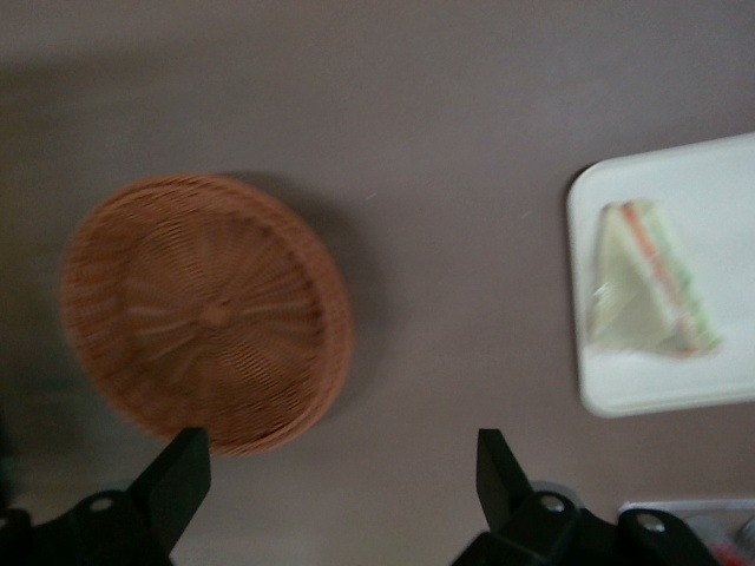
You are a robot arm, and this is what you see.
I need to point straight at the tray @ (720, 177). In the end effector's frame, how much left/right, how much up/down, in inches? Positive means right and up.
12.7, 4.4
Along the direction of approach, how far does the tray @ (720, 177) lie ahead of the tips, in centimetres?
27.2
